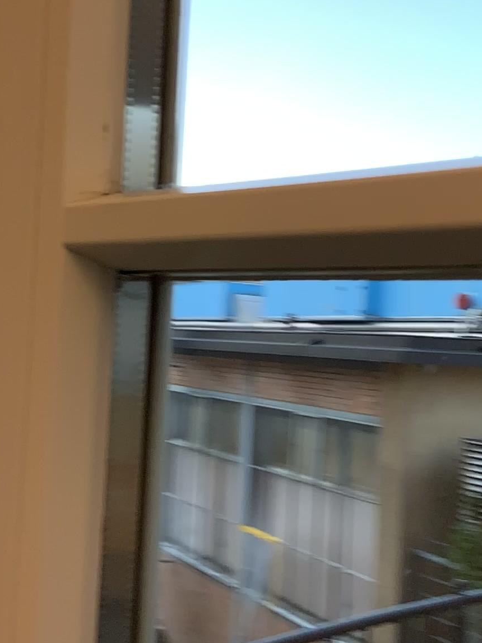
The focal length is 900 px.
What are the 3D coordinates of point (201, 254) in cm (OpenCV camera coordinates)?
(-1, -2, 31)

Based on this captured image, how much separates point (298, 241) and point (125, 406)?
0.42 feet

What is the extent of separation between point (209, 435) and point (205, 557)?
0.36 feet

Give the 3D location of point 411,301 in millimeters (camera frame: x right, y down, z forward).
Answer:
(233, -28, 1234)

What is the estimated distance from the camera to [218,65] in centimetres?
83

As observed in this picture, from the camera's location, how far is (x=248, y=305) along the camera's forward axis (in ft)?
2.82

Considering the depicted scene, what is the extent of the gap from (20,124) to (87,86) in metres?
0.04

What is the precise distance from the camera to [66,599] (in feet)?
1.16

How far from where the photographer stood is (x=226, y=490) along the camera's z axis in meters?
0.83

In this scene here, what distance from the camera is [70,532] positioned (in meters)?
0.35

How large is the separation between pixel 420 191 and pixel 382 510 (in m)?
0.92

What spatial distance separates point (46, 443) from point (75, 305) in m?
0.06

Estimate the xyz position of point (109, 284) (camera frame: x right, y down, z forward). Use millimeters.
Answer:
(-54, -15, 367)

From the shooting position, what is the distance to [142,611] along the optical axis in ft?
1.28

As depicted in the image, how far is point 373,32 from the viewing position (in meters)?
1.06

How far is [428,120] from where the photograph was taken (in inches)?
47.0

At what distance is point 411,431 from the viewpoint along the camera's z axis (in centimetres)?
118
